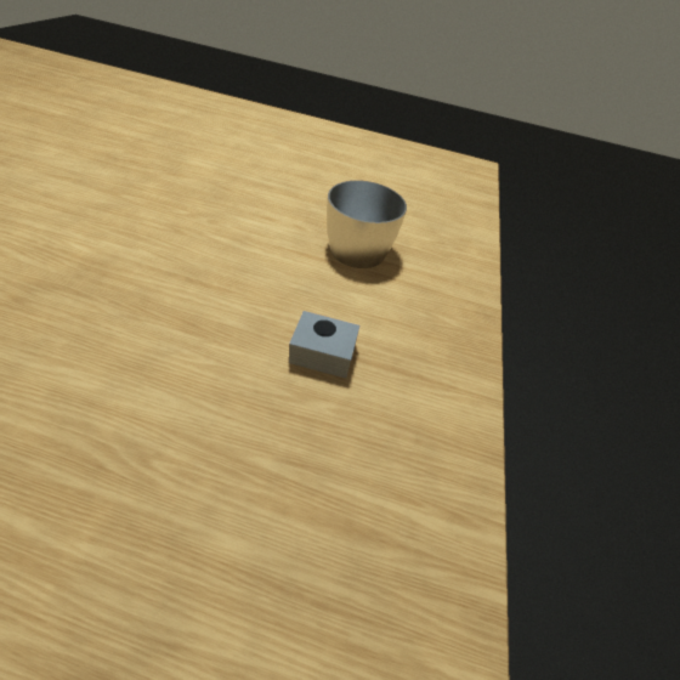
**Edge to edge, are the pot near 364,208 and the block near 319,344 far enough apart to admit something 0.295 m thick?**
No.

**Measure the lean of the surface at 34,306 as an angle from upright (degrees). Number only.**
90

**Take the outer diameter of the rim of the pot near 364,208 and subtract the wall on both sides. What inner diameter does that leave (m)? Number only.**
0.114

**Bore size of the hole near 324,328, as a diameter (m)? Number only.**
0.028

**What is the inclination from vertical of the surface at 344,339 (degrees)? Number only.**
90

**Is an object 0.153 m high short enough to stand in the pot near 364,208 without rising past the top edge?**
No.

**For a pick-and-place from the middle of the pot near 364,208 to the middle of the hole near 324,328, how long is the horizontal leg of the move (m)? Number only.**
0.221

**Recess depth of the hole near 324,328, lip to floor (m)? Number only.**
0.027

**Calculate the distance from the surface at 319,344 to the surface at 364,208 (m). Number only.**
0.301

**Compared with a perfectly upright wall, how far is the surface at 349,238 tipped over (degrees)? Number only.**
6

